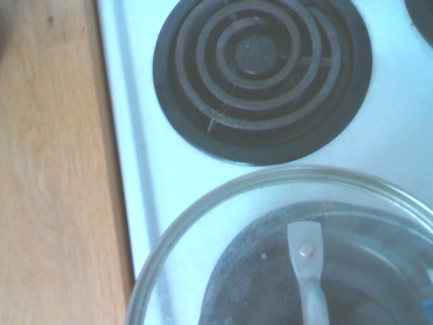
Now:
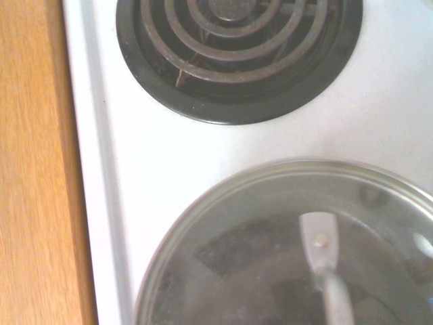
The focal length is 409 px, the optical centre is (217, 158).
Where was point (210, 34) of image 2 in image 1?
[237, 87]
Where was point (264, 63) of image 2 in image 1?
[285, 111]
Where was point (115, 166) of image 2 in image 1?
[156, 205]
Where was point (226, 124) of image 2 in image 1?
[253, 165]
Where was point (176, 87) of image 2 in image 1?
[208, 133]
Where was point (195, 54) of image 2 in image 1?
[224, 104]
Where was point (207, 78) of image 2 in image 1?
[235, 126]
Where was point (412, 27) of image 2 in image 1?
[417, 75]
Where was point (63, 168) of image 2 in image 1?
[111, 208]
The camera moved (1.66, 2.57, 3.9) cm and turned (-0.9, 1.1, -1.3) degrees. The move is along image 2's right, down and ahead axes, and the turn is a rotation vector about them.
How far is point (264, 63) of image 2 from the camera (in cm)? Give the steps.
In image 1: (285, 111)
Lens distortion: small
Without the rotation = (285, 111) rotated by (0.9, -1.1, 1.3) degrees = (278, 106)
Parallax in y = 106 - 63 = 43 px
Pixels from centre = 106 - 158 = -52 px
Depth = (focal length * move down - pixels from centre * move ahead) / parallax = (409 * 2.57 - (-52) * 3.9) / 43 = (1051.13 - (-202.8)) / 43 = 1253.93 / 43 = 29.2 cm
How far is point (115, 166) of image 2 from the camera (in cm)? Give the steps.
In image 1: (156, 205)
Lens distortion: small
Without the rotation = (156, 205) rotated by (0.9, -1.1, 1.3) degrees = (147, 197)
Parallax in x = 147 - 115 = 32 px
Pixels from centre = 147 - 217 = -70 px
Depth = (focal length * move right - pixels from centre * move ahead) / parallax = (409 * 1.66 - (-70) * 3.9) / 32 = (678.94 - (-273)) / 32 = 951.94 / 32 = 29.7 cm
